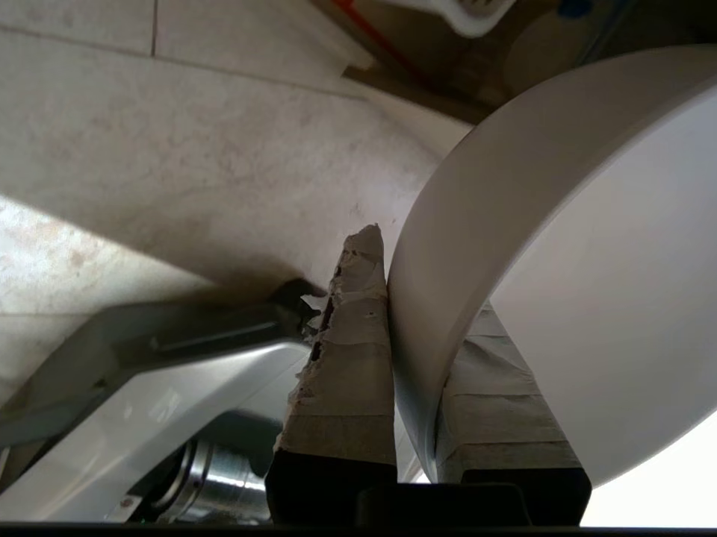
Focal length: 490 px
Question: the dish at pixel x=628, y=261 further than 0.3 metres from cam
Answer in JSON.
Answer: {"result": false}

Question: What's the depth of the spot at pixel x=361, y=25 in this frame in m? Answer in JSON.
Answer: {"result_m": 0.544}

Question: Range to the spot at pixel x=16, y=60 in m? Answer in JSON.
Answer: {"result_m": 0.493}

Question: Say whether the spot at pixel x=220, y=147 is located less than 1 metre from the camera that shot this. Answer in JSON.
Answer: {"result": true}

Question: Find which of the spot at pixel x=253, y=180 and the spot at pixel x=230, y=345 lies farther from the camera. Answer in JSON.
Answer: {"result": "spot at pixel x=253, y=180"}

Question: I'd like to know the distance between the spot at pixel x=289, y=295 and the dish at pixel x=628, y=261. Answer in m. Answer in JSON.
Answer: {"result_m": 0.570}

